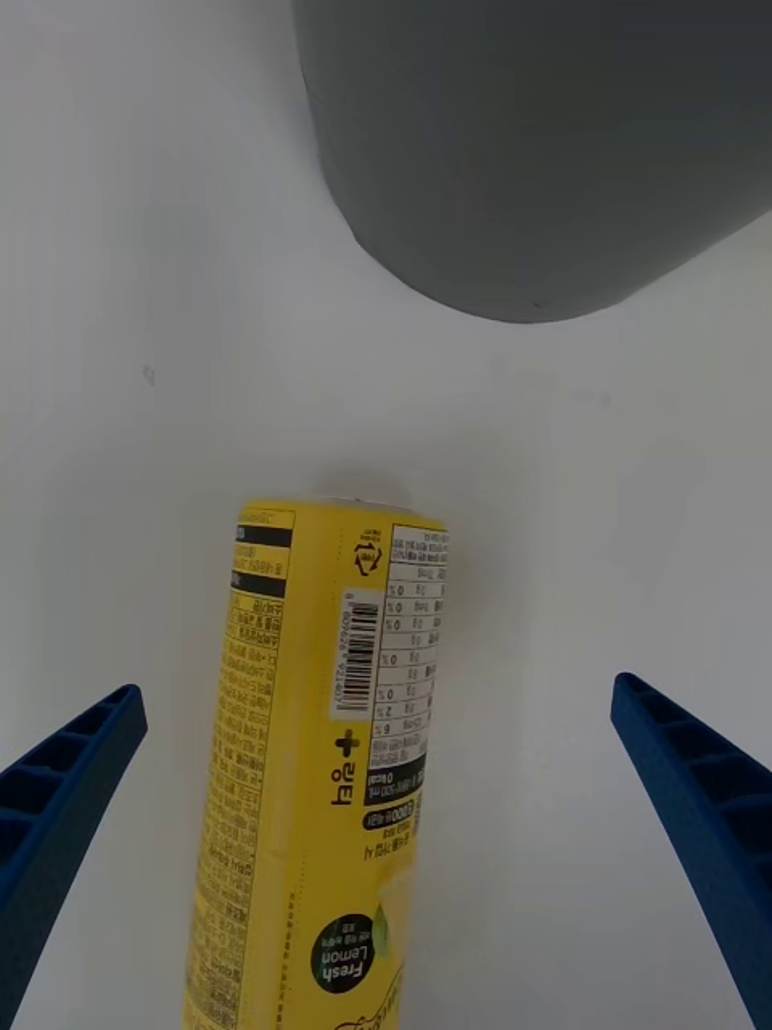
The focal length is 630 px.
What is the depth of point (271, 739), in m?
0.16
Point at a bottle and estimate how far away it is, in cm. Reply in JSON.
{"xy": [320, 757], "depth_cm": 15.9}
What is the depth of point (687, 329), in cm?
24.5
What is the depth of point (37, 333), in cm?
22.3
